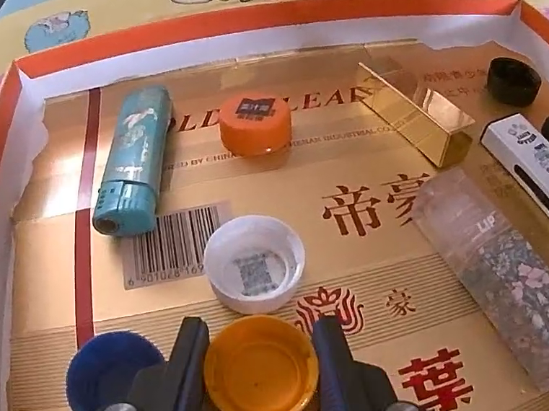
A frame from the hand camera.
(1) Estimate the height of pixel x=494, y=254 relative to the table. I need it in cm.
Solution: 1.9 centimetres
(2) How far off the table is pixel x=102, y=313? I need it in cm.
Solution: 0.0 centimetres
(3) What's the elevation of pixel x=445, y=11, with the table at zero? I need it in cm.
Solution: 1.7 centimetres
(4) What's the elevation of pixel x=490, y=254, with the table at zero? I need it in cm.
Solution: 1.9 centimetres
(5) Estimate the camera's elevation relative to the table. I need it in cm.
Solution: 12.7 centimetres
